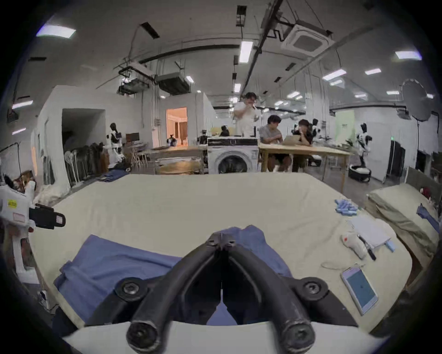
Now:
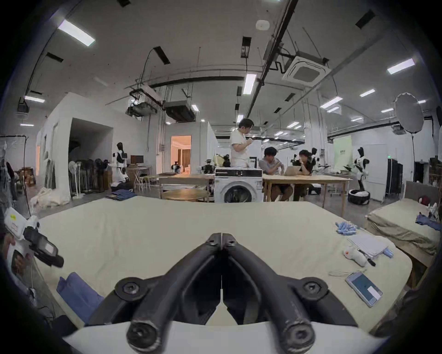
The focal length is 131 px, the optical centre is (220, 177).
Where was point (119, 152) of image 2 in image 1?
[113, 133]
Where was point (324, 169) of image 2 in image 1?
[325, 140]
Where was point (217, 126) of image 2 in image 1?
[214, 97]
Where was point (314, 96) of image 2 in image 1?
[316, 67]
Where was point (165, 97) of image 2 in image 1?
[157, 71]
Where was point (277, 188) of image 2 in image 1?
[275, 158]
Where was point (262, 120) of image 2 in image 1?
[261, 89]
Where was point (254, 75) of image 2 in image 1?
[251, 43]
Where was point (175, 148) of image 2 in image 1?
[171, 122]
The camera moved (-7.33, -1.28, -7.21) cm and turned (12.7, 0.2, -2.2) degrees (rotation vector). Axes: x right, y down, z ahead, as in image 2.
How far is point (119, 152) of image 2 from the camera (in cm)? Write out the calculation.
Same point in image 1: (113, 133)
Lens distortion: too large to triangulate
Estimated depth ≈ 309.6 cm
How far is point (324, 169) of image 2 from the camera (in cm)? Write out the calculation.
Same point in image 1: (325, 140)
Lens distortion: too large to triangulate
Estimated depth ≈ 350.1 cm
